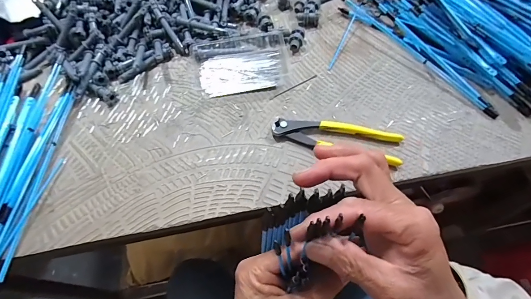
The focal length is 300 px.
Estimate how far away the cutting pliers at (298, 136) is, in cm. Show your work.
Edges: (271, 130), (402, 160)
True size parallel to the image plane ≈ 17.7 cm
Size in pixels = √((402 - 271)² + (160 - 130)²) = 134 px
Depth = focal length × true size / size in pixels = 300 × 17.7 / 134 = 39.6 cm
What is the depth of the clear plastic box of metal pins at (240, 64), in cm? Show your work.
Edges: (199, 71), (287, 56)
True size parallel to the image plane ≈ 14.2 cm
Size in pixels = √((287 - 199)² + (71 - 56)²) = 89 px
Depth = focal length × true size / size in pixels = 300 × 14.2 / 89 = 47.9 cm
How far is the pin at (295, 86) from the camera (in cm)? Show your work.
Edges: (269, 99), (317, 75)
True size parallel to the image plane ≈ 8.1 cm
Size in pixels = √((317 - 269)² + (99 - 75)²) = 54 px
Depth = focal length × true size / size in pixels = 300 × 8.1 / 54 = 45.0 cm
